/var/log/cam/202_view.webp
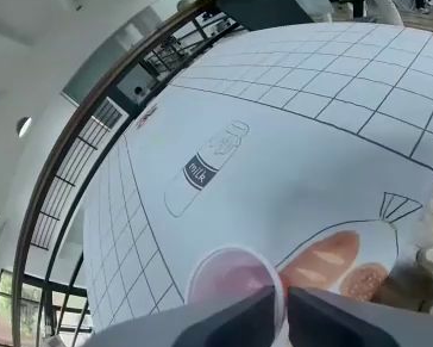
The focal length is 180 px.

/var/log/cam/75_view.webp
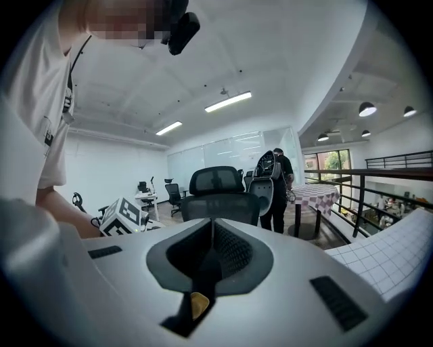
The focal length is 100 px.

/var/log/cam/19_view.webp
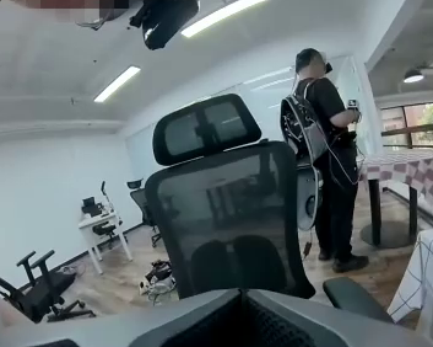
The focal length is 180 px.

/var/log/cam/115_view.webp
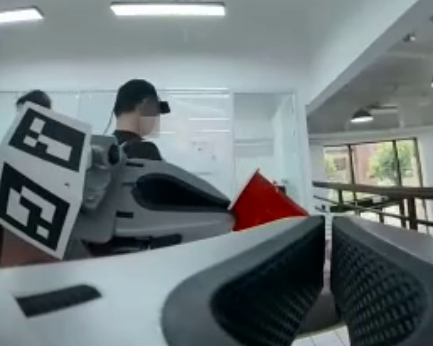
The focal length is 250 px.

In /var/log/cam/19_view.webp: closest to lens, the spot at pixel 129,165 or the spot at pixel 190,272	the spot at pixel 190,272
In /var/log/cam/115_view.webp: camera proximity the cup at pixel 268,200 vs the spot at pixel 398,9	the cup at pixel 268,200
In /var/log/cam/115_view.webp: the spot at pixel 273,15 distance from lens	3.21 m
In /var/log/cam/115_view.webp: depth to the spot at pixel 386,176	5.49 m
